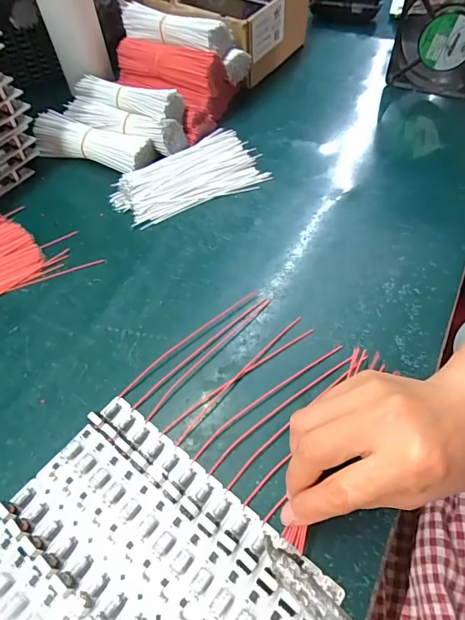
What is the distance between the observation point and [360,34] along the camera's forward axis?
61.0 cm

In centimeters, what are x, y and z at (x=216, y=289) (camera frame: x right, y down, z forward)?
(-1.4, -1.8, 35.9)

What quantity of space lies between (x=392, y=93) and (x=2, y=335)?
55.0 cm

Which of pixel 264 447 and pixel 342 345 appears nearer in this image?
pixel 264 447

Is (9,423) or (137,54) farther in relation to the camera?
(137,54)

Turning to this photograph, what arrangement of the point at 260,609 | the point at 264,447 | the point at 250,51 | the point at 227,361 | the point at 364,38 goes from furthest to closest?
the point at 364,38 > the point at 250,51 > the point at 227,361 > the point at 264,447 > the point at 260,609

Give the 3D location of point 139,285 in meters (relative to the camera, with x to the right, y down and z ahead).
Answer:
(-0.085, -0.023, 0.367)

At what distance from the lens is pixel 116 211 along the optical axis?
427 mm

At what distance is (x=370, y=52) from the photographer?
0.58 meters

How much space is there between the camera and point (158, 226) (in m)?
0.41

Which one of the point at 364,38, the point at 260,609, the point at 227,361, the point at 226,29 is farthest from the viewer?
the point at 364,38

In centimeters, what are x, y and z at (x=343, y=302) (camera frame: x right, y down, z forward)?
(9.5, -0.6, 34.3)

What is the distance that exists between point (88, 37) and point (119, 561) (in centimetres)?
58.4

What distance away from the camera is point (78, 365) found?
32.1 centimetres

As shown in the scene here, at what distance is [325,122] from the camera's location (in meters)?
0.51

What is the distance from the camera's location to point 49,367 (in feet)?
1.05

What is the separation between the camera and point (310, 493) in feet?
0.72

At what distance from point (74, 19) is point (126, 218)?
28.3 centimetres

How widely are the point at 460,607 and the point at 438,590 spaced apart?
18 millimetres

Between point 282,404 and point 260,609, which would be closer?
point 260,609

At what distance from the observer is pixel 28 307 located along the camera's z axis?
35.6 cm

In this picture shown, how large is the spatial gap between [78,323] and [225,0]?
57.3 cm

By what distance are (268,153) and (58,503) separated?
40.5 cm
